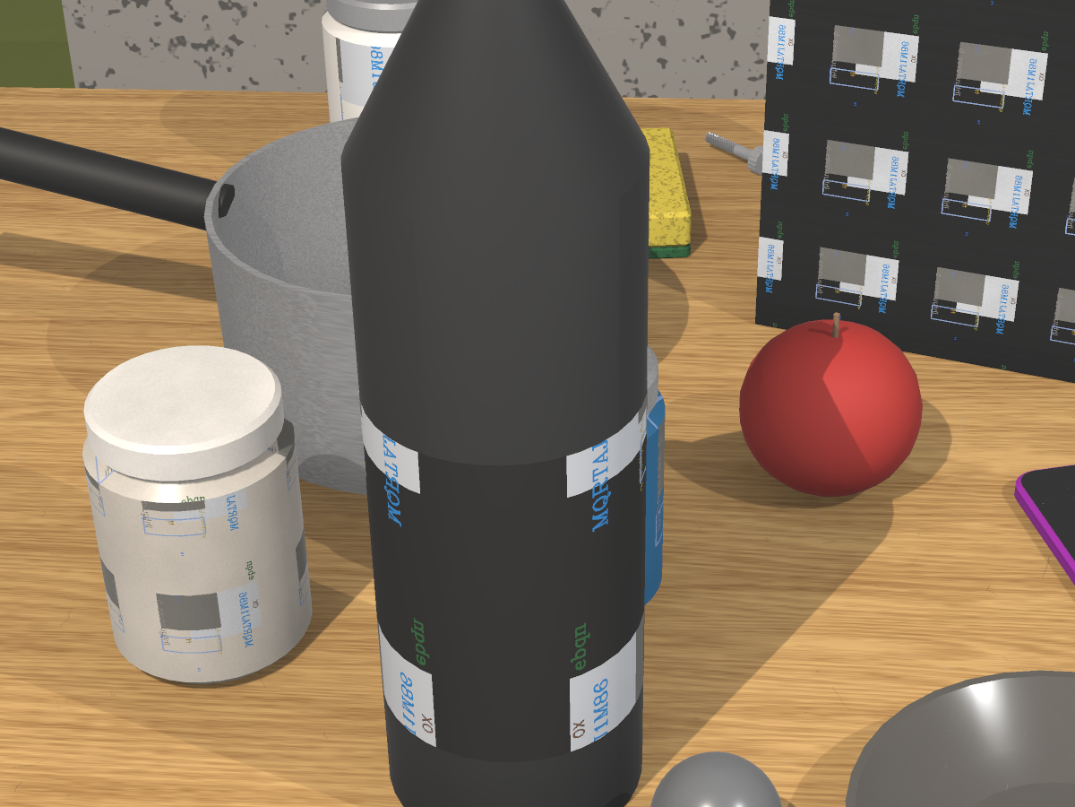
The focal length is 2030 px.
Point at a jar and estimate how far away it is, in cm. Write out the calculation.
Location: (197, 513)
Edges: (172, 347), (227, 680)
Size in pixels = √((227 - 172)² + (680 - 347)²) = 338 px
Actual size ≈ 12.2 cm
Depth = focal length · actual size / size in pixels = 2030 · 12.2 / 338 = 73.3 cm
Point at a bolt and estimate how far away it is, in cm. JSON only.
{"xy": [739, 151], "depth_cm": 107.7}
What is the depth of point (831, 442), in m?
0.79
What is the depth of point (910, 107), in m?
0.86
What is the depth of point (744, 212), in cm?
103.8
